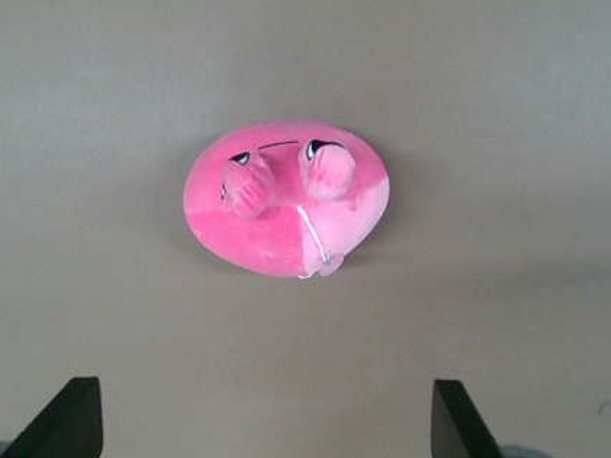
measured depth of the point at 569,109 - 0.580 metres
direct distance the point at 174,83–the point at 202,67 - 0.035 metres
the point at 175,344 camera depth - 0.626 metres
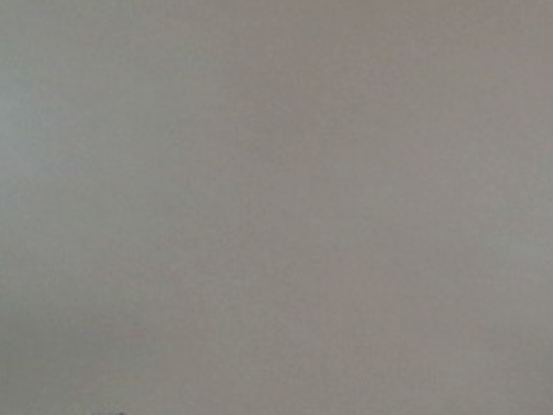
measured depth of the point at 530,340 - 0.513 metres
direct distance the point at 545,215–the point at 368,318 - 0.130 metres
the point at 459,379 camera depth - 0.514 metres
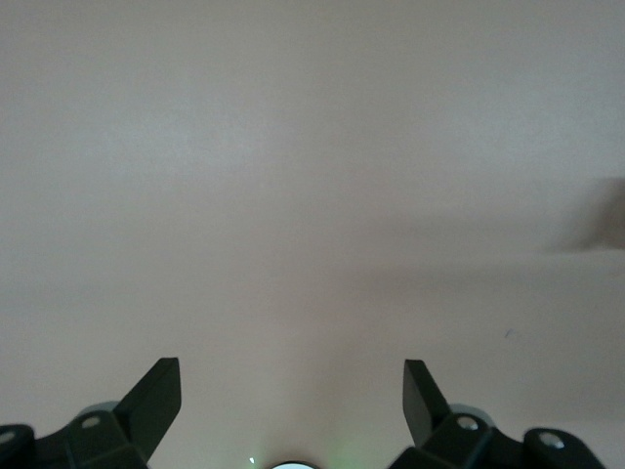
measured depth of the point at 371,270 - 0.636 metres
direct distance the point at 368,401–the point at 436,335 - 0.168 metres
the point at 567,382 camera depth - 0.669 metres
